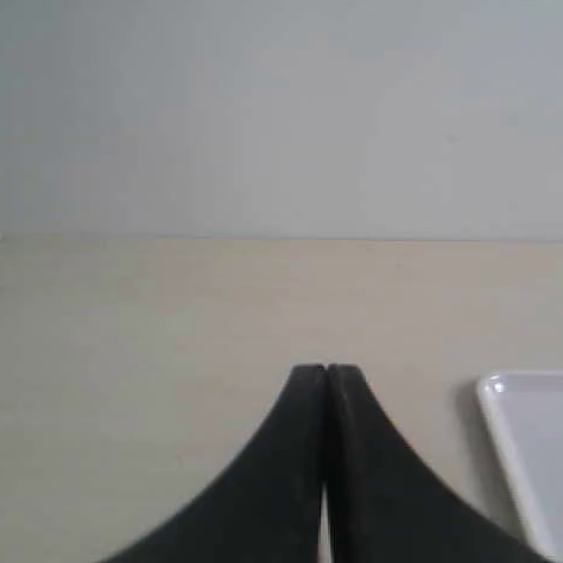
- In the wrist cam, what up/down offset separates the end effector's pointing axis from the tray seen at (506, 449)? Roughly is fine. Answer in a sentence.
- In the tool frame, the up-or-down offset from the tool line to the tray seen at (506, 449) is 186 mm down.
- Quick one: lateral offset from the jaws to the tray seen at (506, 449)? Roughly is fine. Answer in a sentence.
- The arm's lateral step to align the jaws with the tray seen at (506, 449) is 118 mm to the right.
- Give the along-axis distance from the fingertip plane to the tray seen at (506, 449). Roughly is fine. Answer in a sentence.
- To be level with the tray seen at (506, 449), the gripper must still advance 217 mm.
